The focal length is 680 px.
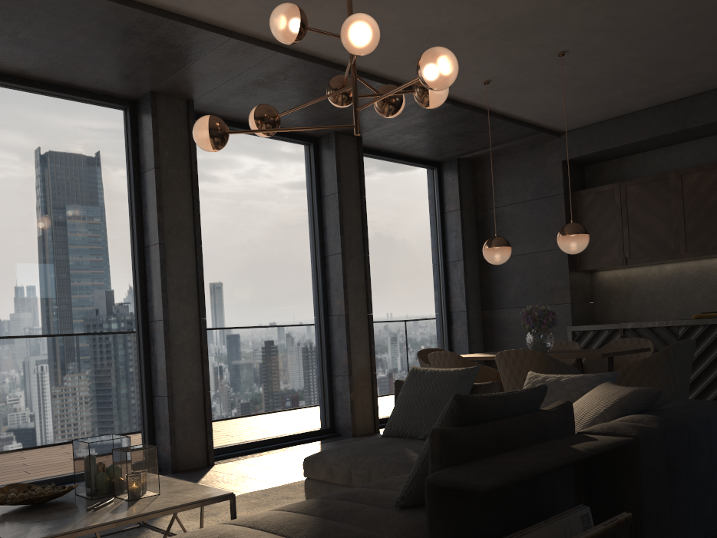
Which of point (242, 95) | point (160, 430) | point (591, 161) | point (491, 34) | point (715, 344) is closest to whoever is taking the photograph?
point (491, 34)

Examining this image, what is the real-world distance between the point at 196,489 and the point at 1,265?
8.86 ft

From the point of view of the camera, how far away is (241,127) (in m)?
6.36

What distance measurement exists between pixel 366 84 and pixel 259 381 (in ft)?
10.7

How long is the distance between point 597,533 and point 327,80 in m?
4.29

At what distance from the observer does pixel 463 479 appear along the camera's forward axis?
186cm

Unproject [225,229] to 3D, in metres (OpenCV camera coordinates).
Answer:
(-1.19, -0.35, 6.15)

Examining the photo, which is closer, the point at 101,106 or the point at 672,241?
the point at 101,106

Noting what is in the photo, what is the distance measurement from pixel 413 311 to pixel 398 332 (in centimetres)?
35

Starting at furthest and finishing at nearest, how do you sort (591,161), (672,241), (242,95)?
1. (591,161)
2. (672,241)
3. (242,95)

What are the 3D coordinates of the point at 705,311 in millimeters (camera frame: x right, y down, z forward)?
(3487, 424, 6745)

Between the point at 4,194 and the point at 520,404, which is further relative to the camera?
the point at 4,194

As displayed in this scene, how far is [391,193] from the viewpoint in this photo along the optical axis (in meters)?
7.70

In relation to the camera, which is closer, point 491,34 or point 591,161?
point 491,34

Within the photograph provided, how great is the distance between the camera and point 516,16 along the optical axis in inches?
184

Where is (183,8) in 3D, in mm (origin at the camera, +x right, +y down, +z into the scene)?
(-1070, -1587, 4330)

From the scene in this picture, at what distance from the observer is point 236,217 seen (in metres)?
6.25

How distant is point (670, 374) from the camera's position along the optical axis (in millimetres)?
4391

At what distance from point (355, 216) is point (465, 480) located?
5.19 m

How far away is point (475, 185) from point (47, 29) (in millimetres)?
5164

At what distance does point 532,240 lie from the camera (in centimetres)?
769

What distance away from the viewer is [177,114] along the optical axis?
5.66 m

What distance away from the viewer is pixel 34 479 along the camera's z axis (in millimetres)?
4796
